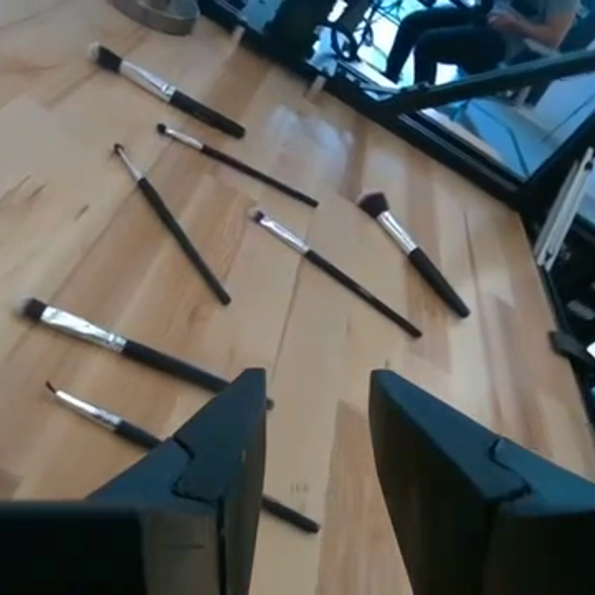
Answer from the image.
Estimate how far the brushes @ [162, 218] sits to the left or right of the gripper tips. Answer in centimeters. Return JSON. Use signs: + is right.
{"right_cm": -8.3}
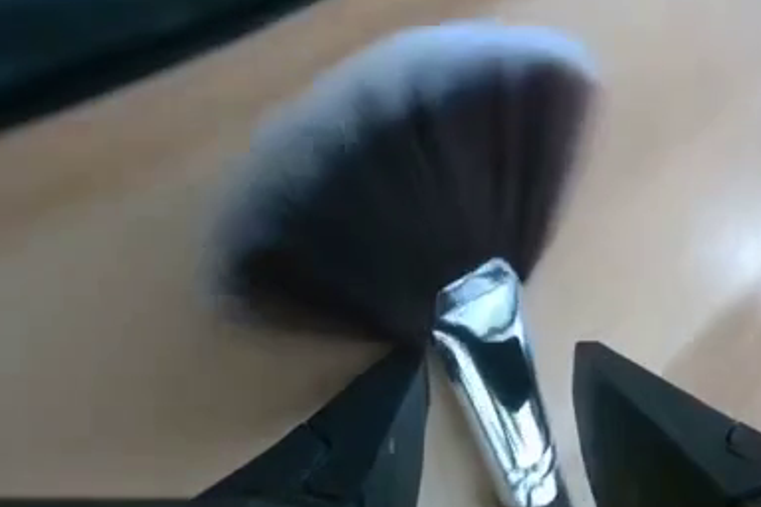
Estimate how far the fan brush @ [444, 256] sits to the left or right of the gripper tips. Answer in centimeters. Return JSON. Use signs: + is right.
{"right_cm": -1.0}
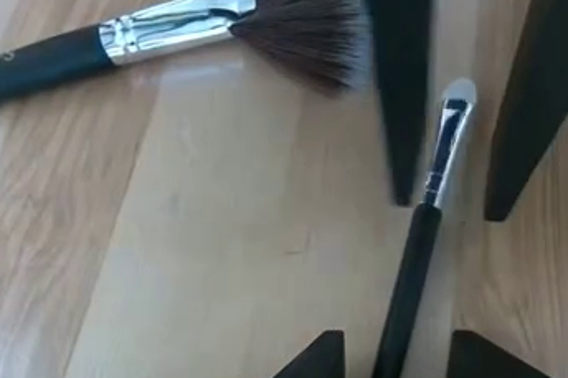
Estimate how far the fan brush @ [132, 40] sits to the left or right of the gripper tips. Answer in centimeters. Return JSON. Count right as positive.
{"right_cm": -6.2}
